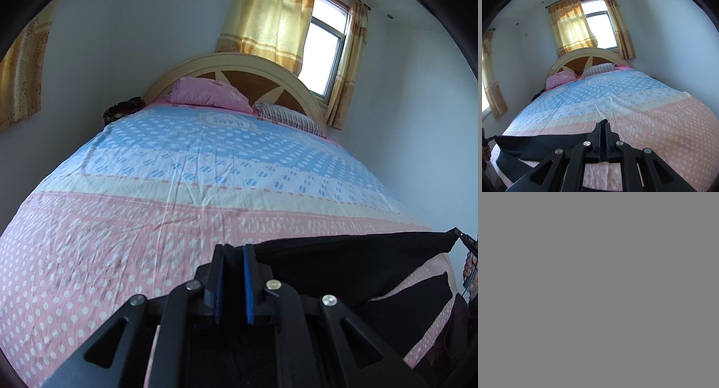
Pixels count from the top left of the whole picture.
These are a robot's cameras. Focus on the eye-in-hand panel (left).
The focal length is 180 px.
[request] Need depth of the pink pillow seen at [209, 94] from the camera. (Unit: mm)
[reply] 1116 mm
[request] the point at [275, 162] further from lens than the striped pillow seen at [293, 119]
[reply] no
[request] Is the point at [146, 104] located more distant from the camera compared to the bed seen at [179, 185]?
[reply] yes
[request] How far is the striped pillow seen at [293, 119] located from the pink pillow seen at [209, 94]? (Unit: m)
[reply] 0.743 m
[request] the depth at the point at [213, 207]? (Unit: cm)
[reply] 34.0 cm
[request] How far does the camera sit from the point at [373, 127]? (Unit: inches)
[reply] 65.5 in
